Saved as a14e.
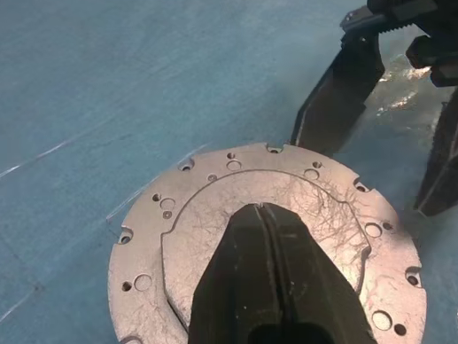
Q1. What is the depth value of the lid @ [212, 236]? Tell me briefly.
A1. 11.5 cm.

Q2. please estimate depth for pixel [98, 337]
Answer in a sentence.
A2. Its depth is about 13.1 cm.

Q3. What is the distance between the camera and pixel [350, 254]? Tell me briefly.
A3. Estimated at 11.0 cm.

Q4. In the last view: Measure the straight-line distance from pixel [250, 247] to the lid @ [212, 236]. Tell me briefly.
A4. Somewhere around 4.5 cm.

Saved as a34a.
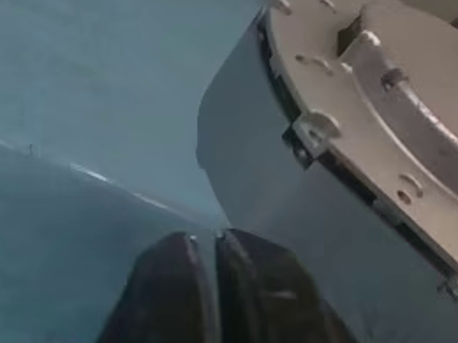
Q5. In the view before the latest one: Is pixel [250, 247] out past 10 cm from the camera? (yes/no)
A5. no

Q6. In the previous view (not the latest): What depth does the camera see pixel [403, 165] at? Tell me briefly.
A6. About 17.5 cm from the camera.

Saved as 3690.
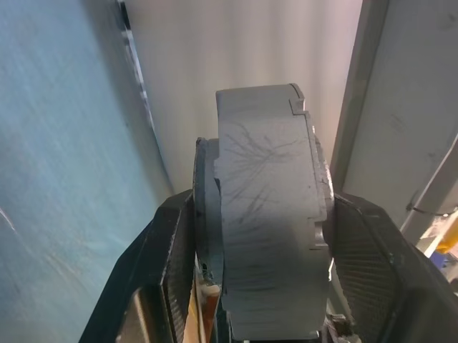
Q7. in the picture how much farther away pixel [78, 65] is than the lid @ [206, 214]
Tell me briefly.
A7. Close to 20.5 cm.

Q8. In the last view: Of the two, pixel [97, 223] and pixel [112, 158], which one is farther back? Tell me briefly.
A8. Pixel [112, 158], by depth.

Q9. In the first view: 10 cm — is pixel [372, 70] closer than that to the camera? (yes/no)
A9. no

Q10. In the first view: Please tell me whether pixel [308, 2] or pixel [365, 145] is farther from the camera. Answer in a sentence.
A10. It would be pixel [308, 2].

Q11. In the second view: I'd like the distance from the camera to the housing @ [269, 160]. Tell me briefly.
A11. Somewhere near 12.0 cm.

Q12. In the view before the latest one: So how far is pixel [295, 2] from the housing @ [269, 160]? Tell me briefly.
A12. 4.2 cm

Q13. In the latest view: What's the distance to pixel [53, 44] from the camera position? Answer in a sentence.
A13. Pixel [53, 44] sits about 24.5 cm away.

